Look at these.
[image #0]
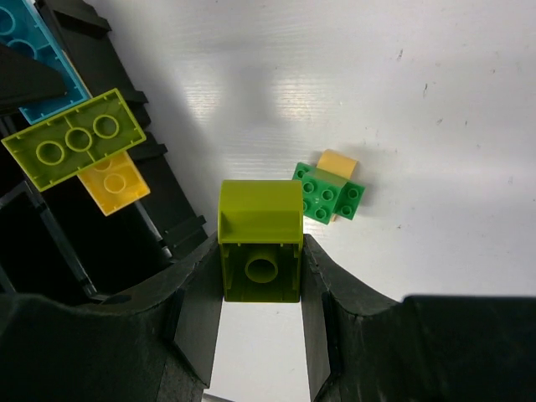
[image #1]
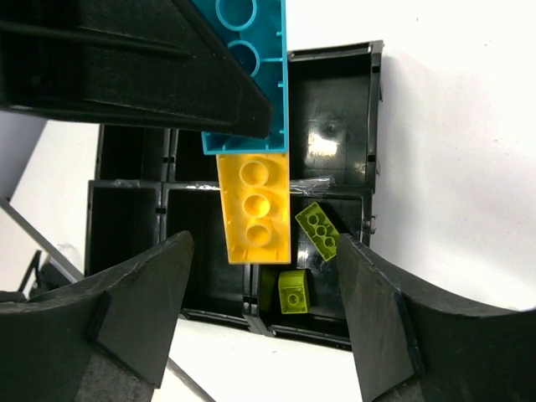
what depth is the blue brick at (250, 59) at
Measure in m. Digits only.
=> 0.114
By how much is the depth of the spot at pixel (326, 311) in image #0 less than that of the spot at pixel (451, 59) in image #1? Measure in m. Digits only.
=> 0.303
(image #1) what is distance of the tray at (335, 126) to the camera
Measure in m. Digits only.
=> 0.410
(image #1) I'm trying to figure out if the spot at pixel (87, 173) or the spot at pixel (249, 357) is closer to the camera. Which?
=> spot at pixel (249, 357)
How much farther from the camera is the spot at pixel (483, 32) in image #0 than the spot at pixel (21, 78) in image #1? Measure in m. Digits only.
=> 0.166
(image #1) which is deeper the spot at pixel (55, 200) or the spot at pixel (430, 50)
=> spot at pixel (55, 200)
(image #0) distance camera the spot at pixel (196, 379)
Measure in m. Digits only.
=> 0.093
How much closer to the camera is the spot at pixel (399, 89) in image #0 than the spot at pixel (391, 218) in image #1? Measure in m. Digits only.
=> 0.099
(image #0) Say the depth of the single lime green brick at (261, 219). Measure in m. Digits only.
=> 0.128
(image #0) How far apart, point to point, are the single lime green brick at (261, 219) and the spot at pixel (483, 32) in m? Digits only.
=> 0.257
